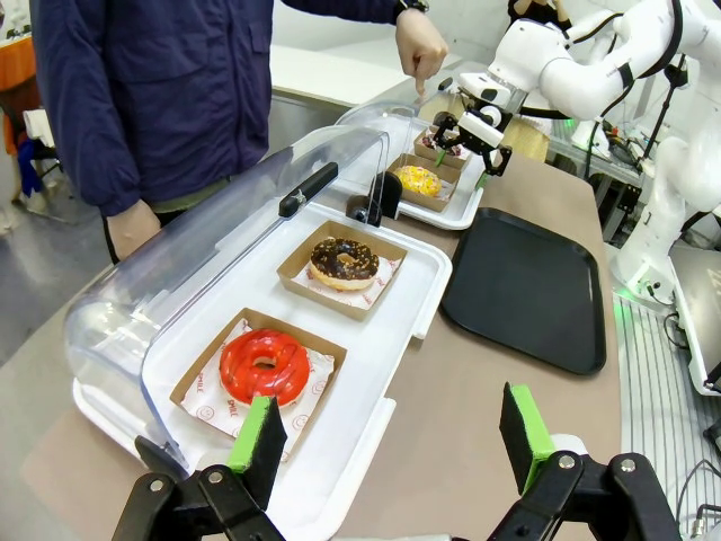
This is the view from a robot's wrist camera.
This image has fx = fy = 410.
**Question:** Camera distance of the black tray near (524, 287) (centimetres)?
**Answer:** about 61.5cm

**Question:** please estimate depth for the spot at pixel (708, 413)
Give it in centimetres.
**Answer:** about 65.9cm

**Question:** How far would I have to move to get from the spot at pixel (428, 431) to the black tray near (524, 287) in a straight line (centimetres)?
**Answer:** about 31.4cm

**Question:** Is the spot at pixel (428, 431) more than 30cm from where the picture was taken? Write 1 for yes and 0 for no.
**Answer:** 1

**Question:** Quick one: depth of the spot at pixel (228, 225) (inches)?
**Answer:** about 12.4in

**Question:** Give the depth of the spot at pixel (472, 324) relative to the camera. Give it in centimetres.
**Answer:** about 53.4cm

